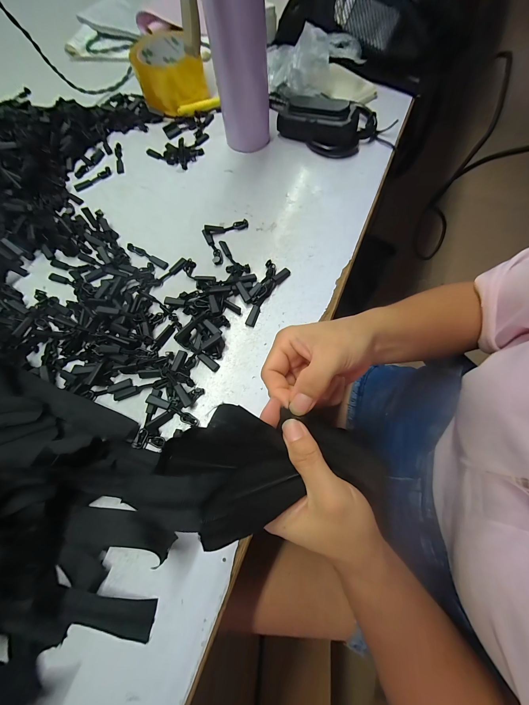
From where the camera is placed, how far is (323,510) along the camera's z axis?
0.469 feet

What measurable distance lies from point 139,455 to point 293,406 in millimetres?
157

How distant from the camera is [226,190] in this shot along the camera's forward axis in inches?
13.03

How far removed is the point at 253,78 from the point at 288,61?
11.6cm

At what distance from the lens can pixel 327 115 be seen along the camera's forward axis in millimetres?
320

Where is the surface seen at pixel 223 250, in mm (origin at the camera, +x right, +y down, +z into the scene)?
(-50, -123, 296)

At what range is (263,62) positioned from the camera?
0.288m

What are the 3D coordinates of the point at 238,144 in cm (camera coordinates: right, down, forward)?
(-3.8, -29.9, 35.2)

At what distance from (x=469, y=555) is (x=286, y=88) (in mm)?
581

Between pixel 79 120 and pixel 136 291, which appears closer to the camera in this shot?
pixel 136 291

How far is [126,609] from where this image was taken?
0.623 feet

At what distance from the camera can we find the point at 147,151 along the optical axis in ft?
1.189

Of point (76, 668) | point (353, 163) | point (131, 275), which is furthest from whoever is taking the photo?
point (353, 163)

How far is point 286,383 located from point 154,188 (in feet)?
1.129

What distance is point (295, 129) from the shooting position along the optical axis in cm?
34.1

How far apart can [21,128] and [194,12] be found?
273 mm

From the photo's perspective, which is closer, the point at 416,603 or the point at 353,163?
the point at 416,603

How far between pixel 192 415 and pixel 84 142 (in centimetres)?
44.4

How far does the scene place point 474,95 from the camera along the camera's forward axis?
1.416 ft

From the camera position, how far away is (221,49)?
0.272m

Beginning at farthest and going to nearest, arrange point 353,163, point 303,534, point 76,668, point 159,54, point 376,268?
1. point 376,268
2. point 159,54
3. point 353,163
4. point 76,668
5. point 303,534

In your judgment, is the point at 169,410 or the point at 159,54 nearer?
the point at 169,410

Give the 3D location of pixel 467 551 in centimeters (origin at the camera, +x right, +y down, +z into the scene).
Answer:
(13.9, 13.6, 16.7)
